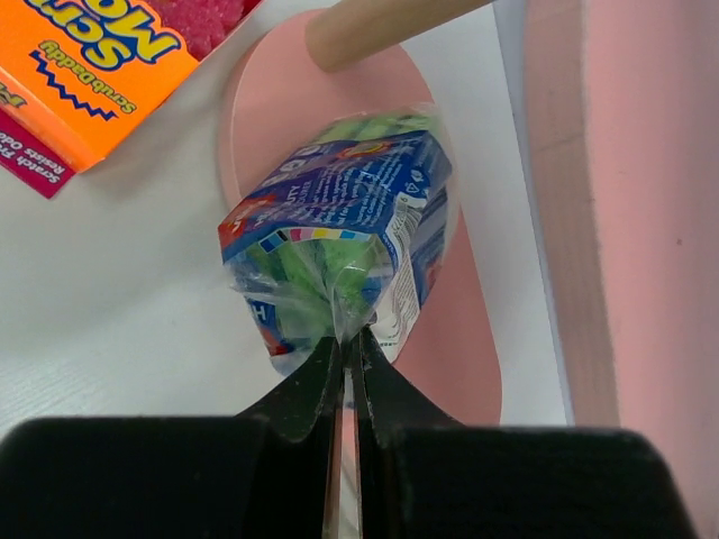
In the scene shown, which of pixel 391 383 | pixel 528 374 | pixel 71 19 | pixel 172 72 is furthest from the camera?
pixel 528 374

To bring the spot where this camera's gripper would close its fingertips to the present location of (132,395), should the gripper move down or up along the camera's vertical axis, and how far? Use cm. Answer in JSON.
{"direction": "down", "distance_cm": 4.1}

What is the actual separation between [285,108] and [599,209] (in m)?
0.177

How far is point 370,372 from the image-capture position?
0.099 m

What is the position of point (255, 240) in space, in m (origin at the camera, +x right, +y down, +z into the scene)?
(-0.032, -0.010, 0.134)

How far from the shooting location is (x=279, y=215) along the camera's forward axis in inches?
5.42

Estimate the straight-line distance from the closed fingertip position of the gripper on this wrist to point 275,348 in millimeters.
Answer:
29

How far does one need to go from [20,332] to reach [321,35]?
0.663ft

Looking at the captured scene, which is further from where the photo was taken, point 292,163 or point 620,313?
point 292,163

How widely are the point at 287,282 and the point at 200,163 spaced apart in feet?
0.425

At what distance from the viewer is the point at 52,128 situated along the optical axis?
0.532ft

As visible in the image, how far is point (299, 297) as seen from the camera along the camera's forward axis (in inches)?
5.49

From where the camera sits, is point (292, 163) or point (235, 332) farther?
point (235, 332)

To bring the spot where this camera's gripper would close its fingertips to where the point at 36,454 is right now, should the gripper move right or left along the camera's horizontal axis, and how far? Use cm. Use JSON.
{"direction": "left", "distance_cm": 2.0}

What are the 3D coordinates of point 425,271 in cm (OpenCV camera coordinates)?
(2.5, -0.1, 16.8)

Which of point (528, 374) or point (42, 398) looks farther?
point (528, 374)

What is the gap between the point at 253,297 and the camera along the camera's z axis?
0.146m

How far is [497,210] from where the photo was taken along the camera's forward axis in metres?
0.445

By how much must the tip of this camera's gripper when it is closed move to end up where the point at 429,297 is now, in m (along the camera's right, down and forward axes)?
(0.056, -0.002, 0.181)

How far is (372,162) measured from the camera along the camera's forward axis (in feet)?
0.534

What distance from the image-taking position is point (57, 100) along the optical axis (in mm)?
156

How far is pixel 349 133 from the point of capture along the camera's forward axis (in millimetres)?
211

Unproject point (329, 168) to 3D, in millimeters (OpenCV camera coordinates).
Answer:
(-11, -39, 165)

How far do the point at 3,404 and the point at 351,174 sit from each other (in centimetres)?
17.3

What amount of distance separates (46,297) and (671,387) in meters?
0.262

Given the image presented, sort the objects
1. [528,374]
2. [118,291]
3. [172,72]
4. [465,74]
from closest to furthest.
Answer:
1. [172,72]
2. [118,291]
3. [465,74]
4. [528,374]

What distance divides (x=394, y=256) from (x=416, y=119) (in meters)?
0.099
